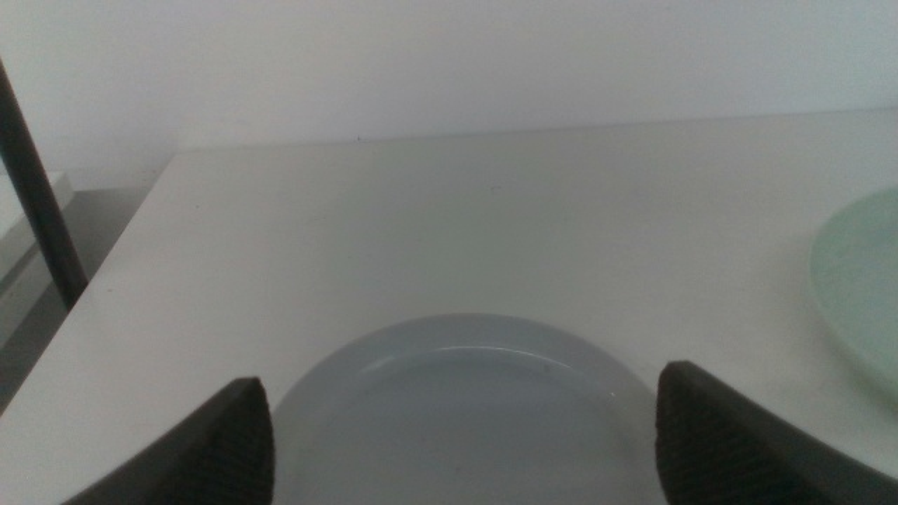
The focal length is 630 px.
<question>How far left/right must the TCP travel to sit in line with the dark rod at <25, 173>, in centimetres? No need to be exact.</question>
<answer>Left by 26 centimetres.</answer>
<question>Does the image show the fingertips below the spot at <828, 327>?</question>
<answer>Yep.</answer>
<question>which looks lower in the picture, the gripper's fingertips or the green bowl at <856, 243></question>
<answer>The gripper's fingertips.</answer>
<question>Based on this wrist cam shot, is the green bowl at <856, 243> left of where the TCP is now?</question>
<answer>Nope.</answer>
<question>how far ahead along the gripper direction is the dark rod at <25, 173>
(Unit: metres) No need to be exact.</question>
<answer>0.28 metres.</answer>
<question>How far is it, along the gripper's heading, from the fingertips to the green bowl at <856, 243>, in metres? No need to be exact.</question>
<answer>0.30 metres.</answer>
